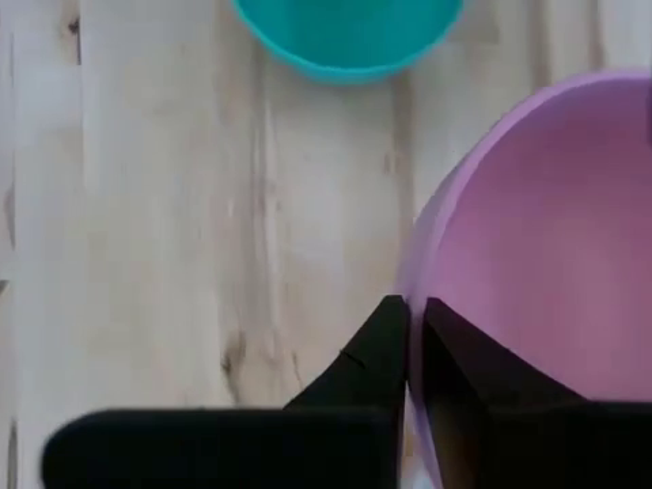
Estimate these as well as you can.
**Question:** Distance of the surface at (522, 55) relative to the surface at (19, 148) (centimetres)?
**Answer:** 37.2 centimetres

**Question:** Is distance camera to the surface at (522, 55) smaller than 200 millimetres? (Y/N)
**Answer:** N

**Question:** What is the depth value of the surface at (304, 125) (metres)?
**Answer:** 0.324 metres

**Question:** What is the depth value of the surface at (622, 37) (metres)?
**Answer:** 0.327 metres

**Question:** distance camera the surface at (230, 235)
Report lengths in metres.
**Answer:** 0.319 metres

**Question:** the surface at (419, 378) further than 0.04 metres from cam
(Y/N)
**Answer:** Y

